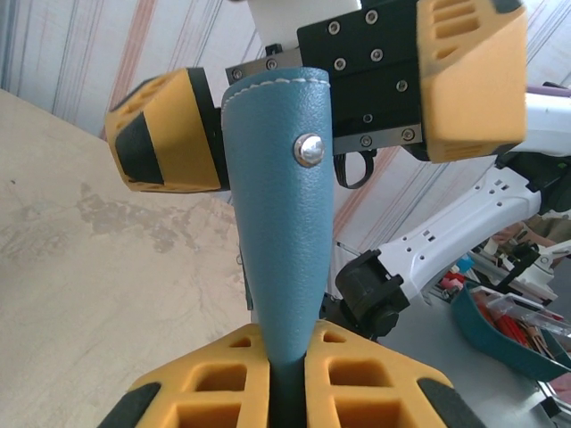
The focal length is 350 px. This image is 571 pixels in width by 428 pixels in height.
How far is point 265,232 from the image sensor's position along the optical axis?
0.230 ft

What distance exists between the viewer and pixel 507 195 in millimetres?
409

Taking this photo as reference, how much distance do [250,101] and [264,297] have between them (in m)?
0.039

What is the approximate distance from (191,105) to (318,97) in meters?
0.106

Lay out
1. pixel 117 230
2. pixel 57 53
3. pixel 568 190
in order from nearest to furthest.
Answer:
pixel 568 190 → pixel 117 230 → pixel 57 53

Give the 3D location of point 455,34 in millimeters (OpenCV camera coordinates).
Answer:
(48, -49, 95)

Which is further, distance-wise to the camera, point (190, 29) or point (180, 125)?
point (190, 29)

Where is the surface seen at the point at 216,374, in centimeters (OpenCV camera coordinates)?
(-1.4, 3.4, 7.1)

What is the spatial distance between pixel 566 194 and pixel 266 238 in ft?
1.539

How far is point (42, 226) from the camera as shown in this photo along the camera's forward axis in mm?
428

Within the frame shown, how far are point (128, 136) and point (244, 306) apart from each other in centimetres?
39.9

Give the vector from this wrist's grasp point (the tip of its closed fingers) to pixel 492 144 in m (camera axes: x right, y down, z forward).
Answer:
(0.057, -0.053, 0.001)

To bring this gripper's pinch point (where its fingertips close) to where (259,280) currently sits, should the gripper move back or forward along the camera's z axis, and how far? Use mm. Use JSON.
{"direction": "back", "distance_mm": 22}

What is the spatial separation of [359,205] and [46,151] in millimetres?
590

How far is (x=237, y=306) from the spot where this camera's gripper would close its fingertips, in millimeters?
405

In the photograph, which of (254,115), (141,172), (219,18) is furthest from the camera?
(219,18)

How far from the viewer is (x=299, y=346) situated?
7.1cm

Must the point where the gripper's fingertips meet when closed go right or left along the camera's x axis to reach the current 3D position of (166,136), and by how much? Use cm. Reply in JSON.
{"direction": "left", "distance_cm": 4.8}

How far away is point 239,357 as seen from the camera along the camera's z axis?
0.072 meters

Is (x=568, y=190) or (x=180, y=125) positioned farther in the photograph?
(x=568, y=190)

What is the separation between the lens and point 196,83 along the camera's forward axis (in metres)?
0.163

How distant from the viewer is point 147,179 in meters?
0.128

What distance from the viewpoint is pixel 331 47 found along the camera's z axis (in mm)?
150

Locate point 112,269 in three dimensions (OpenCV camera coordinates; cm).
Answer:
(-20.9, 7.2, 42.8)

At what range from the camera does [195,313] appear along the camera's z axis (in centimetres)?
43.7

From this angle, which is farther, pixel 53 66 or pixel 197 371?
pixel 53 66

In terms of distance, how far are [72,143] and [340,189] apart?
0.516 meters
